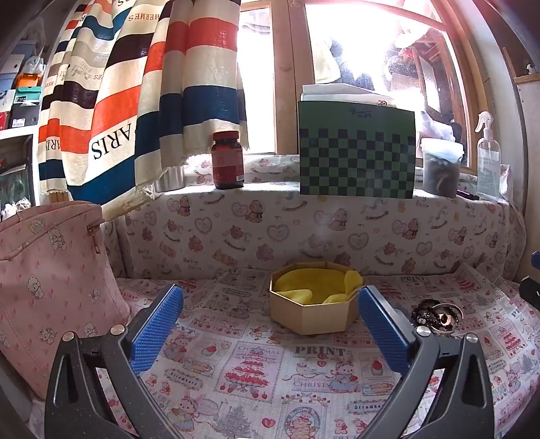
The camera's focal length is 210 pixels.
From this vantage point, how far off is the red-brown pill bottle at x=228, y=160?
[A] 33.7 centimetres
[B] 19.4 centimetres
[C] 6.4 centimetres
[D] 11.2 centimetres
[A]

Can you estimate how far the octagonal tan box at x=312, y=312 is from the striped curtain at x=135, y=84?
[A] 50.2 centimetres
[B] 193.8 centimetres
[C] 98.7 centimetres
[A]

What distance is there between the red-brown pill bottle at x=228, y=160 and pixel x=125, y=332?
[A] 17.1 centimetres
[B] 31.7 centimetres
[B]

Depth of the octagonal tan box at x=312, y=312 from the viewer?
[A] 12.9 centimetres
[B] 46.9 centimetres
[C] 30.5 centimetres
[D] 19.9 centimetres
[D]

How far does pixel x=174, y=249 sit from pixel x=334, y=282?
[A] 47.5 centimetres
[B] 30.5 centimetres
[B]

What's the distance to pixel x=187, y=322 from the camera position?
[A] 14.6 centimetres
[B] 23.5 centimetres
[B]

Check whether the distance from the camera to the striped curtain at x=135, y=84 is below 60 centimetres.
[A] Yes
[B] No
[A]

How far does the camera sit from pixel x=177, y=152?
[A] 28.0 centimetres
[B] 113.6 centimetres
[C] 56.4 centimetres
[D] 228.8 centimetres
[A]

